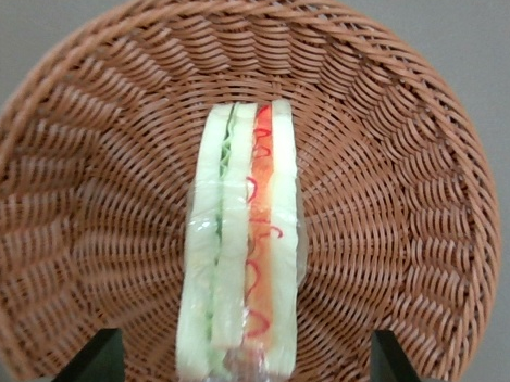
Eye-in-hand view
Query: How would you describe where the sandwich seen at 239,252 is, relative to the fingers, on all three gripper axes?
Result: 0.2 in to the left, then 1.1 in up, then 1.0 in forward
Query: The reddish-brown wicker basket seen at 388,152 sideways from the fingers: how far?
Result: 3.2 in to the right
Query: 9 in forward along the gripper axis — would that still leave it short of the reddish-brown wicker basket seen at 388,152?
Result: No
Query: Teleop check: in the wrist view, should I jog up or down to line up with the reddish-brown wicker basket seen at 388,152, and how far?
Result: 2.6 in up
